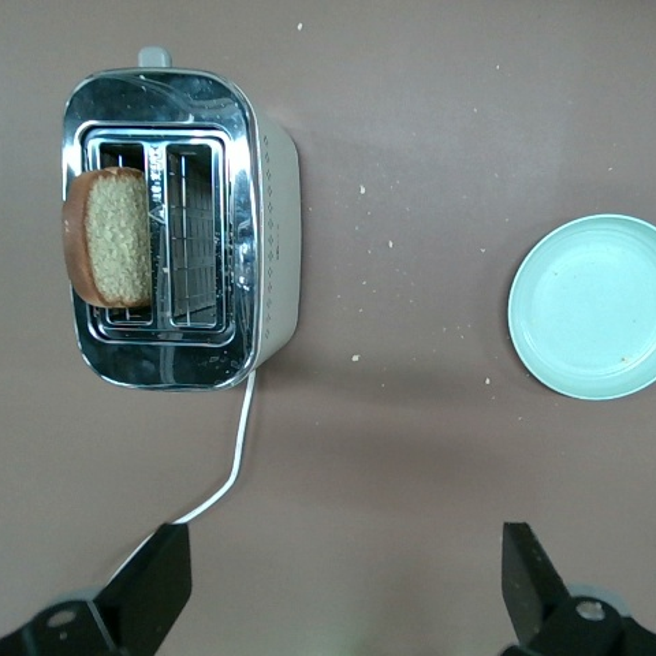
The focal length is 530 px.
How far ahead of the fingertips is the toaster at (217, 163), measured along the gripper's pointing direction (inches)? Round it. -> Approx. 10 inches.
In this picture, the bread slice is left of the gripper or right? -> Left, judging by the image.
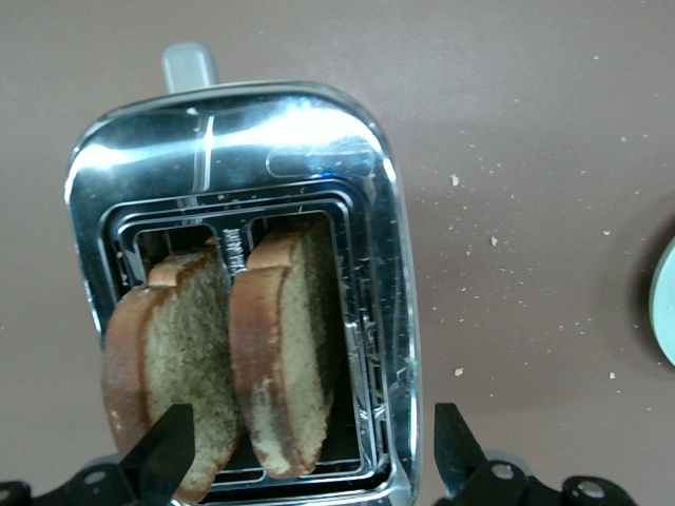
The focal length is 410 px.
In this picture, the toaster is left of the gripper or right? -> Left, judging by the image.
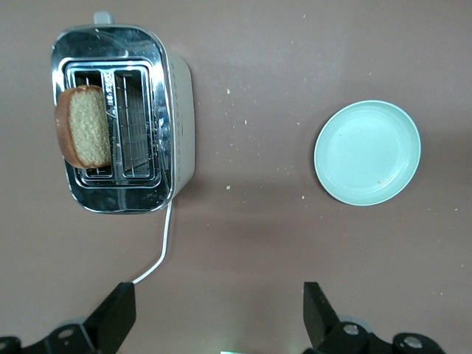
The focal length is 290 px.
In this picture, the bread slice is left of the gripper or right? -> Left, judging by the image.
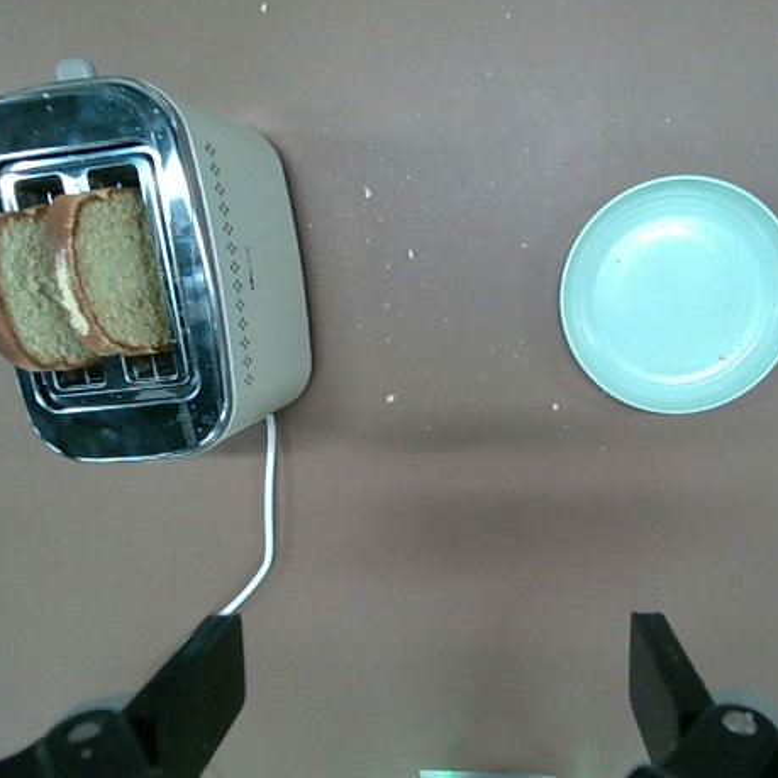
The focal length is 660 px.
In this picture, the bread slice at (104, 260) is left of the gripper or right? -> Left, judging by the image.
